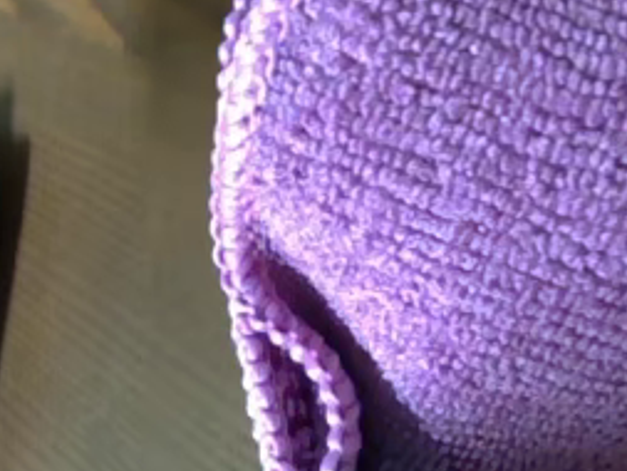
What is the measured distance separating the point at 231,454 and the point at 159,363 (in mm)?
35

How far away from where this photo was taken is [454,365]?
9.7 cm

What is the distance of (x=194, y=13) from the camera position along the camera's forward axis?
0.741 ft

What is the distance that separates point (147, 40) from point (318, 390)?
0.559 feet

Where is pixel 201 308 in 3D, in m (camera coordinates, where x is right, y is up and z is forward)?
(-0.030, -0.020, 0.213)

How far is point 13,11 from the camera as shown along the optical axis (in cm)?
27.8

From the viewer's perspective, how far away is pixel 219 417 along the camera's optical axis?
20.5cm

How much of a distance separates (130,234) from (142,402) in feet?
0.159

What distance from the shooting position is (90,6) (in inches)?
9.98

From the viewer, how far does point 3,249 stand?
0.876ft

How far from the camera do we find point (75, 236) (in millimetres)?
246

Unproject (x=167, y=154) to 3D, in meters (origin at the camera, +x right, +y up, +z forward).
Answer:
(-0.041, 0.023, 0.227)

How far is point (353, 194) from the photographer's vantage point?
9.9 cm

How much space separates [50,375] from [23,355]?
0.015 meters

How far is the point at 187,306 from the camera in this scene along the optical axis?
21.6 centimetres

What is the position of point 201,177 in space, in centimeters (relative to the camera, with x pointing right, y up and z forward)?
(-3.0, 1.6, 21.8)
